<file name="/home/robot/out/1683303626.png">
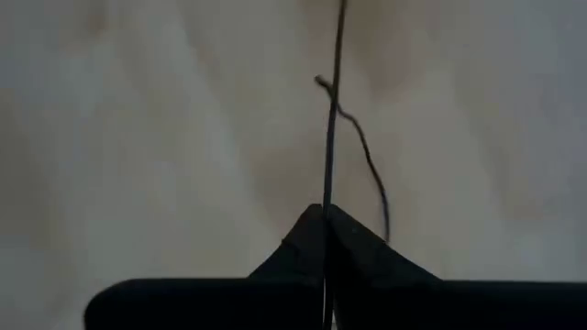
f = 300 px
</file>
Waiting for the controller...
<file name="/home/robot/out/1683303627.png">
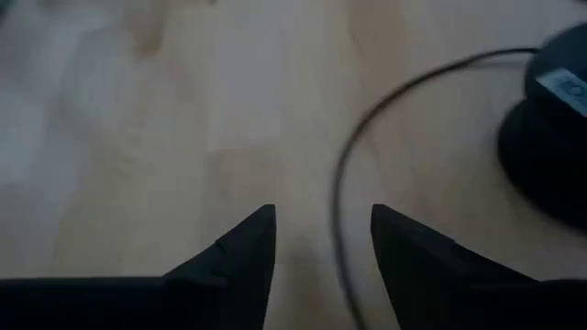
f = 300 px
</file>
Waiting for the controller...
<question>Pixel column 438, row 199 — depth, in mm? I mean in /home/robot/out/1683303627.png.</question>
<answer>119 millimetres</answer>
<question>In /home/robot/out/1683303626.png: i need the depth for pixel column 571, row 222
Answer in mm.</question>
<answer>168 millimetres</answer>
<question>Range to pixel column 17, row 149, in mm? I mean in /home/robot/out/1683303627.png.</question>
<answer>205 millimetres</answer>
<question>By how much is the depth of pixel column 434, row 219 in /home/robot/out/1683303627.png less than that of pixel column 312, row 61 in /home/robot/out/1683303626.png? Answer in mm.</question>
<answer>59 millimetres</answer>
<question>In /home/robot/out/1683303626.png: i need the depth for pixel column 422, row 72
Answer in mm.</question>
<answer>171 millimetres</answer>
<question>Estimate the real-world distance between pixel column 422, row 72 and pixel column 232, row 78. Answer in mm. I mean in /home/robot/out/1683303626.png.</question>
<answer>111 millimetres</answer>
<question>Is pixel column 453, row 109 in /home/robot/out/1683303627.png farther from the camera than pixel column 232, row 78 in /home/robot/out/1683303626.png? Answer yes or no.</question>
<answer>no</answer>
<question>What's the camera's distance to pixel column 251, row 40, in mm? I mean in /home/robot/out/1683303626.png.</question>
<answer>178 millimetres</answer>
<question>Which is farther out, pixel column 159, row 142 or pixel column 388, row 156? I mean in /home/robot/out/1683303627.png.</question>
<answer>pixel column 159, row 142</answer>
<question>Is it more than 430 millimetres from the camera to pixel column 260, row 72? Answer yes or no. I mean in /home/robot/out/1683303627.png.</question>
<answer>no</answer>
